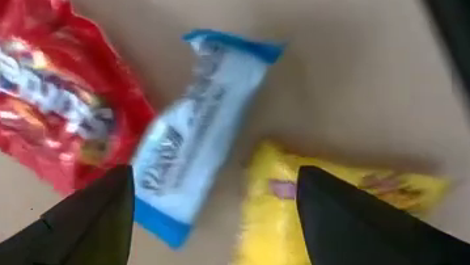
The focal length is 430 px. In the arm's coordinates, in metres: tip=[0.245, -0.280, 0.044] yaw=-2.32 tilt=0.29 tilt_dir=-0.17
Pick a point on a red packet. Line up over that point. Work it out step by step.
Red packet: at (42, 110)
Spot straight below the gripper: (228, 161)
Error right in the picture ≈ -0.071 m
Error up in the picture ≈ 0.016 m
Picture right, in the arm's axes = (cos(yaw), sin(yaw)) = (cos(-2.32), sin(-2.32)) = (-0.681, -0.732)
Picture up, in the arm's axes = (-sin(yaw), cos(yaw)) = (0.732, -0.681)
Move = error right × picture right + error up × picture up = -0.071 × (-0.681, -0.732) + 0.016 × (0.732, -0.681) = (0.060, 0.041) m
Target = tip + move = (0.245, -0.280) + (0.060, 0.041) = (0.305, -0.239) m
Length of the move = √(0.060² + 0.041²) = 0.073 m
Lined up before the move (within 0.02 m)? 0.073 ≥ 0.02, so no
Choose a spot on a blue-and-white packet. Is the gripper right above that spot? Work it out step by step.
Blue-and-white packet: at (199, 130)
Spot straight below the gripper: (228, 161)
Error right in the picture ≈ -0.009 m
Error up in the picture ≈ 0.011 m
Picture right, in the arm's axes = (cos(yaw), sin(yaw)) = (cos(-2.32), sin(-2.32)) = (-0.681, -0.732)
Picture up, in the arm's axes = (-sin(yaw), cos(yaw)) = (0.732, -0.681)
Move = error right × picture right + error up × picture up = -0.009 × (-0.681, -0.732) + 0.011 × (0.732, -0.681) = (0.014, -0.001) m
Target = tip + move = (0.245, -0.280) + (0.014, -0.001) = (0.259, -0.281) m
Length of the move = √(0.014² + (-0.001)²) = 0.014 m
Lined up (within 0.02 m)? 0.014 < 0.02, so yes
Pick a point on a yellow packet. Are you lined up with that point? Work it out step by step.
Yellow packet: at (272, 245)
Spot straight below the gripper: (228, 161)
Error right in the picture ≈ 0.016 m
Error up in the picture ≈ -0.032 m
Picture right, in the arm's axes = (cos(yaw), sin(yaw)) = (cos(-2.32), sin(-2.32)) = (-0.681, -0.732)
Picture up, in the arm's axes = (-sin(yaw), cos(yaw)) = (0.732, -0.681)
Move = error right × picture right + error up × picture up = 0.016 × (-0.681, -0.732) + (-0.032) × (0.732, -0.681) = (-0.034, 0.010) m
Target = tip + move = (0.245, -0.280) + (-0.034, 0.010) = (0.211, -0.270) m
Length of the move = √((-0.034)² + 0.010²) = 0.035 m
Lined up (within 0.02 m)? 0.035 ≥ 0.02, so no
